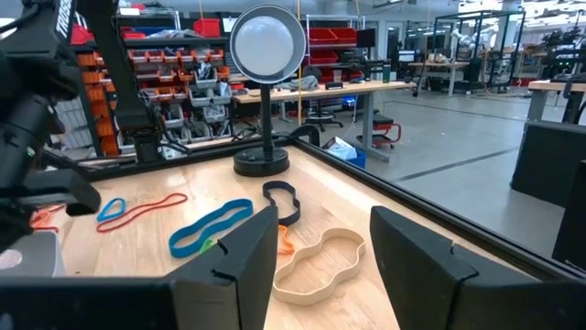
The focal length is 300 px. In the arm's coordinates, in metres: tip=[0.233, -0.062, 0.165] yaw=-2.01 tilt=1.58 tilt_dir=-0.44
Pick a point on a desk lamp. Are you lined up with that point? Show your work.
Desk lamp: at (267, 38)
Going straight down, the gripper lands: below the image
Error right in the image ≈ -0.048 m
Error up in the image ≈ 0.419 m
Image right, in the arm's axes = (cos(yaw), sin(yaw)) = (cos(-2.01), sin(-2.01)) = (-0.425, -0.905)
Image up, in the arm's axes = (-sin(yaw), cos(yaw)) = (0.905, -0.425)
Move = error right * image right + error up * image up = -0.048 * (-0.425, -0.905) + 0.419 * (0.905, -0.425) = (0.400, -0.135) m
Goal = tip + move = (0.233, -0.062) + (0.400, -0.135) = (0.633, -0.197) m
Length of the move = sqrt(0.400^2 + (-0.135)^2) = 0.422 m
Lined up (within 0.02 m)? 0.422 >= 0.02, so no
